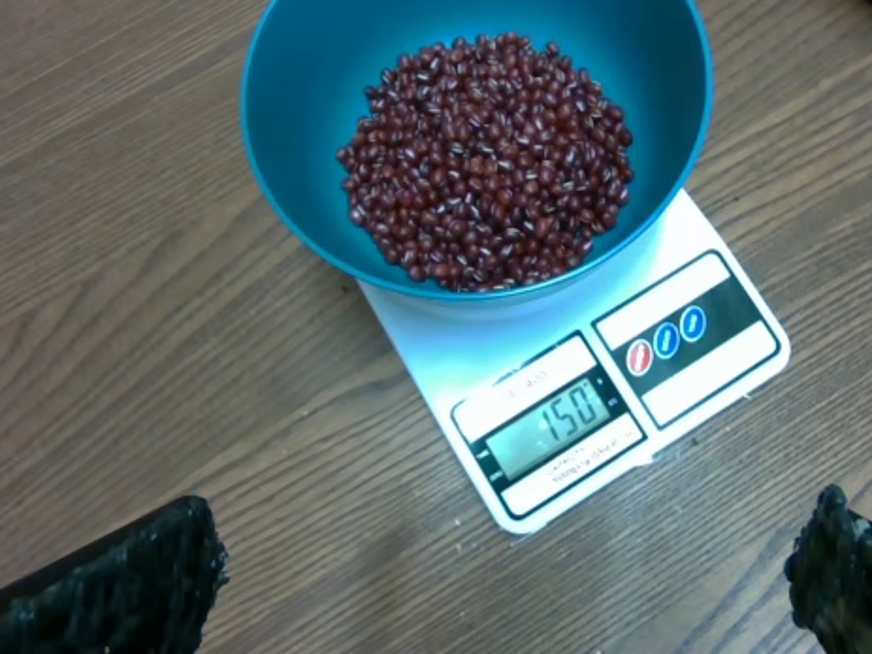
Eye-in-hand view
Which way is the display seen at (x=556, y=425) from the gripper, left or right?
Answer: right
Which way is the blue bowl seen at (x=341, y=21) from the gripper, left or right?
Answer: left
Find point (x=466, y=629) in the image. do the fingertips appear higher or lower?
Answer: higher
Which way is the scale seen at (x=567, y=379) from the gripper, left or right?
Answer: right
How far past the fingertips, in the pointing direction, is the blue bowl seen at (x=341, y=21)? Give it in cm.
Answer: 21.0
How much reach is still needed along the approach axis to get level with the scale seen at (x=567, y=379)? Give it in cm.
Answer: 15.8
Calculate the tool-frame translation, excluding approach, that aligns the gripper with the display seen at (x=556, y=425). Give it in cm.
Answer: 1.7 right, 8.6 down
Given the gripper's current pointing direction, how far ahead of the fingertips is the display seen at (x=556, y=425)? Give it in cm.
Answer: 14.6
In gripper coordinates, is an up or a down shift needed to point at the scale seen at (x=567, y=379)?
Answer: down
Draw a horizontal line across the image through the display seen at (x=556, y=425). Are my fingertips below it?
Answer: yes
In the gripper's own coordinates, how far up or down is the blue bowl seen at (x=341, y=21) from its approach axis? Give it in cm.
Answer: 7.1 up
